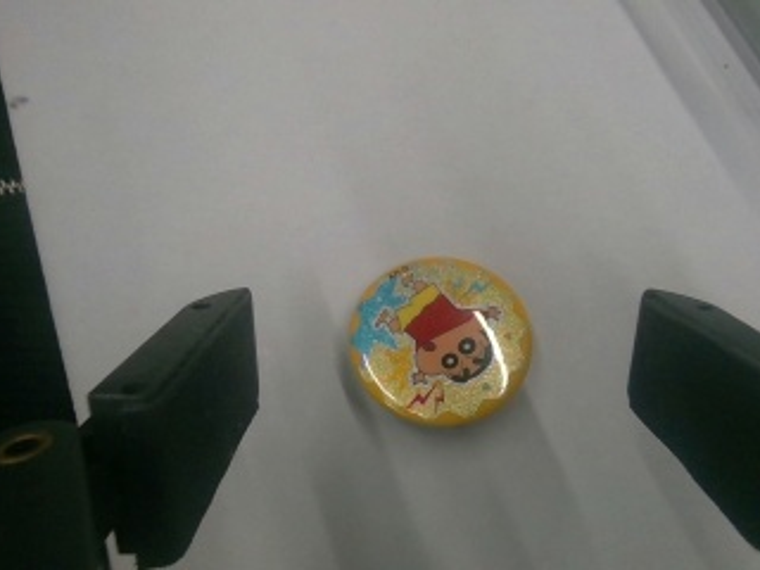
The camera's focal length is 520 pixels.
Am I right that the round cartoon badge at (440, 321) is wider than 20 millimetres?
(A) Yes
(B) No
(A) Yes

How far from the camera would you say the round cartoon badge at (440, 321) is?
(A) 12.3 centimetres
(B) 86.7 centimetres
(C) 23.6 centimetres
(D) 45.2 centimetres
(A) 12.3 centimetres

